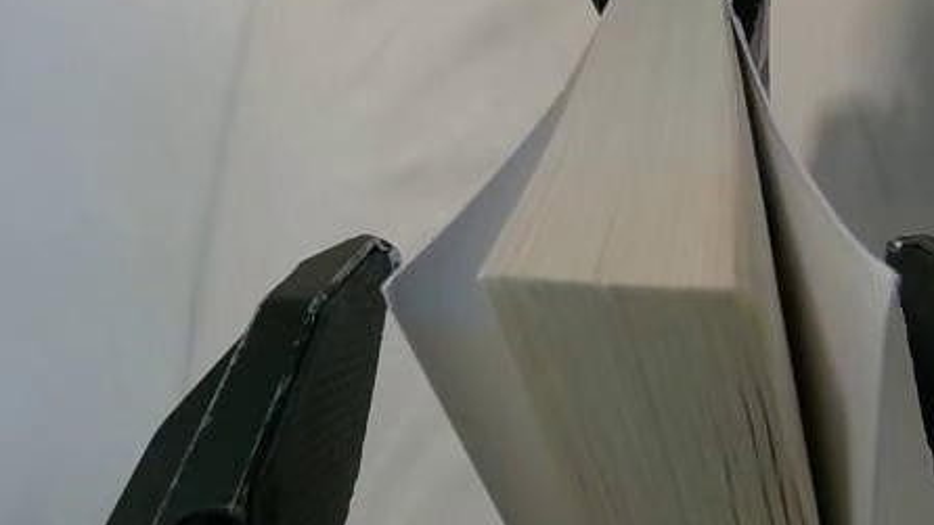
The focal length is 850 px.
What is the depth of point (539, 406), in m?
0.076
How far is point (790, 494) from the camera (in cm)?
7.6
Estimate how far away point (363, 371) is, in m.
0.095
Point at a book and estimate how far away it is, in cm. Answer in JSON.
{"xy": [643, 325], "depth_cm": 6.9}
